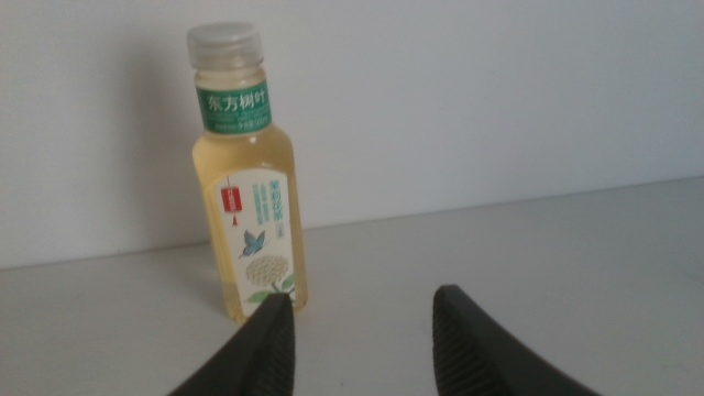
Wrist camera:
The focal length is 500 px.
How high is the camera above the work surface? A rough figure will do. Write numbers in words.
twenty-seven centimetres
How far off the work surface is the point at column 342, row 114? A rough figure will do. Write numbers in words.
twelve centimetres
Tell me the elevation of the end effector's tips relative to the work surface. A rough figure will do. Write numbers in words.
eighteen centimetres
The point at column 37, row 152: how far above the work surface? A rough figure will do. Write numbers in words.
eleven centimetres
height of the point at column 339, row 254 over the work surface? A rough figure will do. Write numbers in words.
zero centimetres
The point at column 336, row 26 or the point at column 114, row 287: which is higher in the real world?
the point at column 336, row 26
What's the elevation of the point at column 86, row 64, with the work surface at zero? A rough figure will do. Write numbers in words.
seventeen centimetres
